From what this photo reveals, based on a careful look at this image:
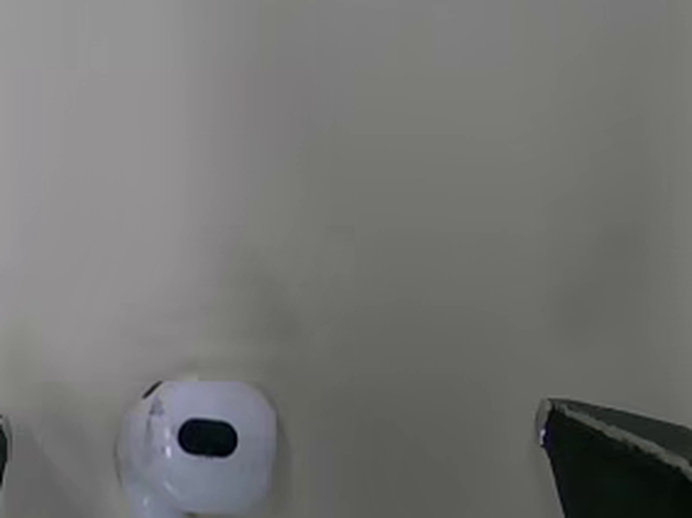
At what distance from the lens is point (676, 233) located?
4.60 inches

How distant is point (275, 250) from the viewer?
0.360 ft

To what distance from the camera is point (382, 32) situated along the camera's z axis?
0.350 ft

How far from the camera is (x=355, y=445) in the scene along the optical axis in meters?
0.12

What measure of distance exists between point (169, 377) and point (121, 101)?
3.2 centimetres

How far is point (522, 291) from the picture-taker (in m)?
0.12

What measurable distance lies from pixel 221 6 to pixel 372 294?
1.42 inches

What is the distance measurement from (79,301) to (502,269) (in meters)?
0.05

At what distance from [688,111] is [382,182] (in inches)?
1.35

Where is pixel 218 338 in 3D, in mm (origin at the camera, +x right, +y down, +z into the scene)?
(-15, 9, 111)

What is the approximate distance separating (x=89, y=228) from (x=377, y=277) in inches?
1.32

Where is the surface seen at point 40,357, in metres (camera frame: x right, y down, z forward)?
(-0.036, 0.012, 0.108)

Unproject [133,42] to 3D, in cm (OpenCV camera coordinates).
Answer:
(-2.3, -2.3, 10.3)

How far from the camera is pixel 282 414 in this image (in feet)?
0.37

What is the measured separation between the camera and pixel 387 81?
0.354 ft

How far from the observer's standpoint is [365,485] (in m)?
0.12

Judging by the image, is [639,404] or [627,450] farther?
[639,404]

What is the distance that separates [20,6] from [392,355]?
0.06 m

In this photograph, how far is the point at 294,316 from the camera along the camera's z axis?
112 mm
